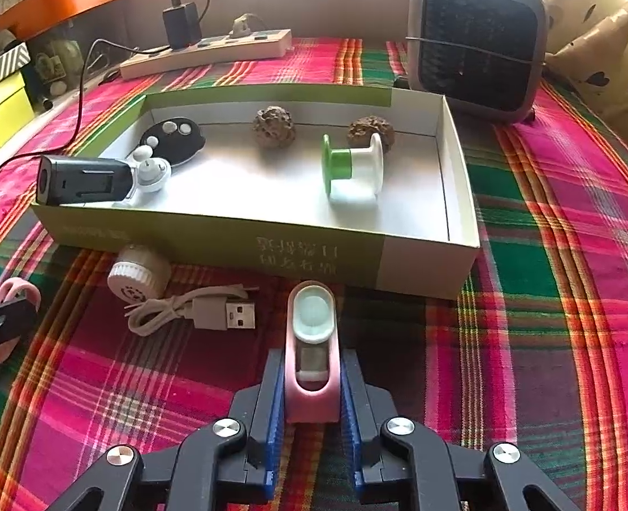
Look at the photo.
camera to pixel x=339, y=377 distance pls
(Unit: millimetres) ~104mm.
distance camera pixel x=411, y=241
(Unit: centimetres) ~12.5cm.
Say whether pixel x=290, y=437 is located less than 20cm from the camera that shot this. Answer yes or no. Yes.
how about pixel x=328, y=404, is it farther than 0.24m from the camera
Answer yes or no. No.
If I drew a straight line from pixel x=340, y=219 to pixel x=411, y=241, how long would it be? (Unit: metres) ~0.062m.
